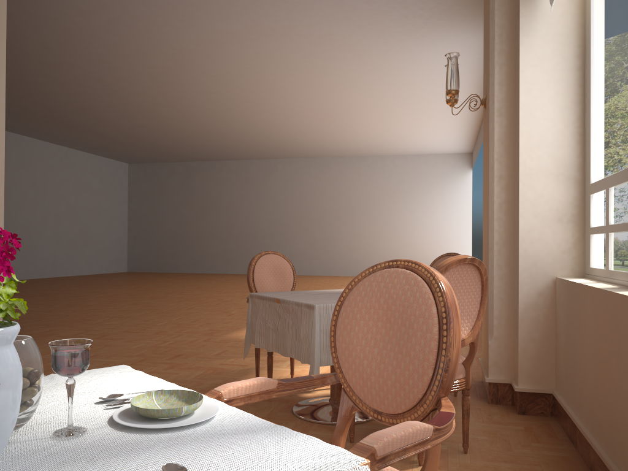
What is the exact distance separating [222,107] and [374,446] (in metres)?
11.6

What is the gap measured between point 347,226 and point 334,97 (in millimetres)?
7599

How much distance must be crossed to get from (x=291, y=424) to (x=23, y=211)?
14.6m

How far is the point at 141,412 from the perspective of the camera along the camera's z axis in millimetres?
851

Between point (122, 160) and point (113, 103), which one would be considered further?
point (122, 160)

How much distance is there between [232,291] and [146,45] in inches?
210

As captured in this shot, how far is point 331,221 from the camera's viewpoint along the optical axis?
1830 cm

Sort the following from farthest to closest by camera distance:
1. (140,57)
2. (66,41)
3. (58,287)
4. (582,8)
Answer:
(58,287) > (140,57) > (66,41) > (582,8)

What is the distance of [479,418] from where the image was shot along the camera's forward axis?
3068 millimetres

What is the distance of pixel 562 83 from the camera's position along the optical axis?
311 centimetres

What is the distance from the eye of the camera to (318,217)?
18418 millimetres

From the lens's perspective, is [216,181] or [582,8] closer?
[582,8]

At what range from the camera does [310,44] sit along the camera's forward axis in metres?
8.15

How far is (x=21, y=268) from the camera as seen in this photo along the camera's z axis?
15.1 meters

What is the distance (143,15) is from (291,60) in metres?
2.54

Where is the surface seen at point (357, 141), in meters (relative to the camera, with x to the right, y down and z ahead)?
(1.25, -2.88, 15.56)

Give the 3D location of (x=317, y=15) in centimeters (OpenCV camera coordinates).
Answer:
(5, -297, 714)

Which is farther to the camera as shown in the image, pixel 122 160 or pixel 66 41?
pixel 122 160

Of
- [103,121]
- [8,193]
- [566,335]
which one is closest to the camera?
[566,335]

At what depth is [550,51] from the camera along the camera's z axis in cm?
313

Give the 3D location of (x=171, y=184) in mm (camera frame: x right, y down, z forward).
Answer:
(-5165, -2072, 19698)

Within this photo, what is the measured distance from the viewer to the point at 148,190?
19906 mm

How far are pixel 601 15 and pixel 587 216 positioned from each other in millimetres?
1049
